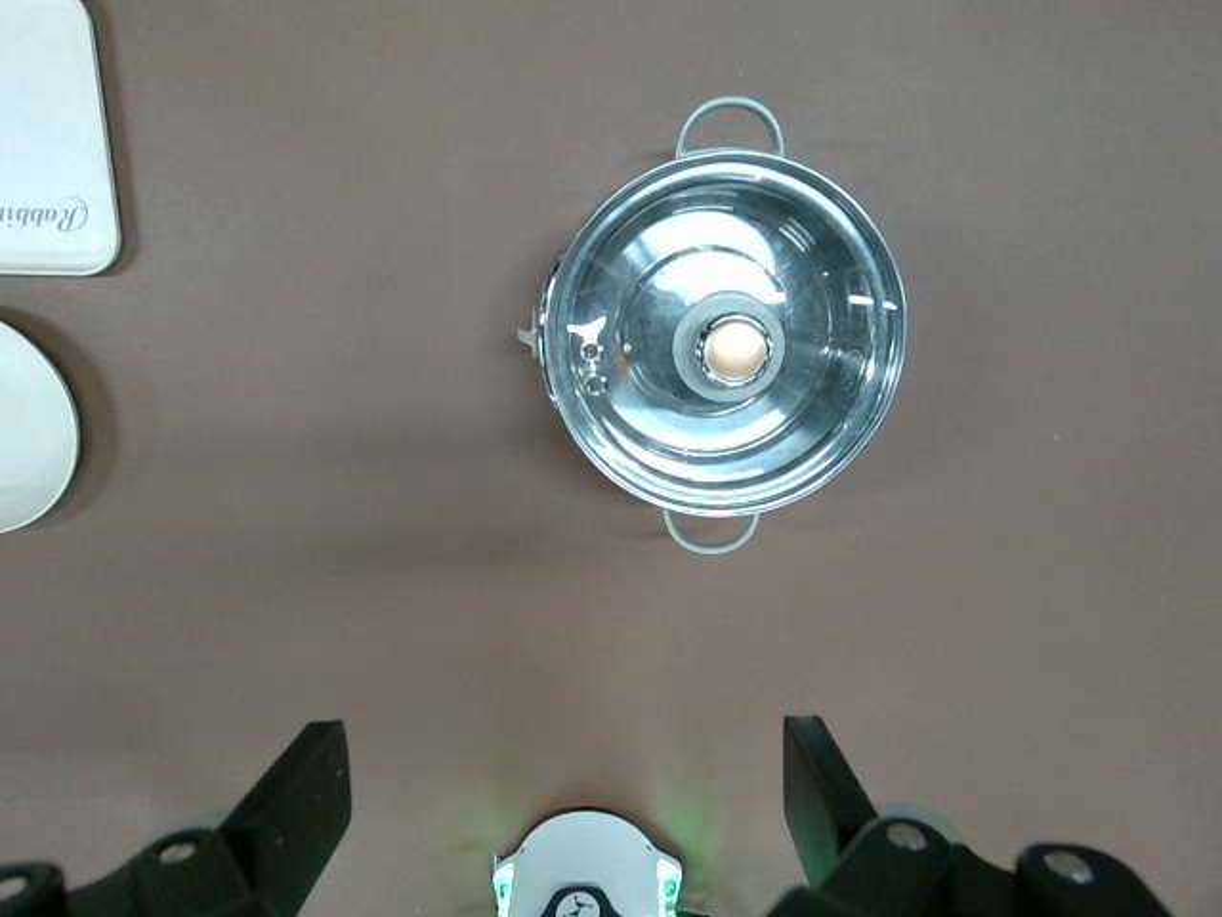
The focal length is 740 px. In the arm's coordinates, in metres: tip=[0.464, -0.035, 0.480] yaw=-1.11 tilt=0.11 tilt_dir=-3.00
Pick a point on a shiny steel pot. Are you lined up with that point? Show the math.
Shiny steel pot: pixel (715, 335)
Where the gripper would land: (612, 434)
Error right in the picture: about 0.064 m
Error up in the picture: about 0.071 m
Picture right, in the arm's axes = (cos(yaw), sin(yaw)) = (cos(-1.11), sin(-1.11)) = (0.445, -0.896)
Picture up, in the arm's axes = (-sin(yaw), cos(yaw)) = (0.896, 0.445)
Move = error right * picture right + error up * picture up = 0.064 * (0.445, -0.896) + 0.071 * (0.896, 0.445) = (0.092, -0.026) m
Goal = tip + move = (0.464, -0.035) + (0.092, -0.026) = (0.556, -0.061) m
Distance to move = sqrt(0.092^2 + (-0.026)^2) = 0.096 m
Lined up (within 0.02 m)? 0.096 >= 0.02, so no
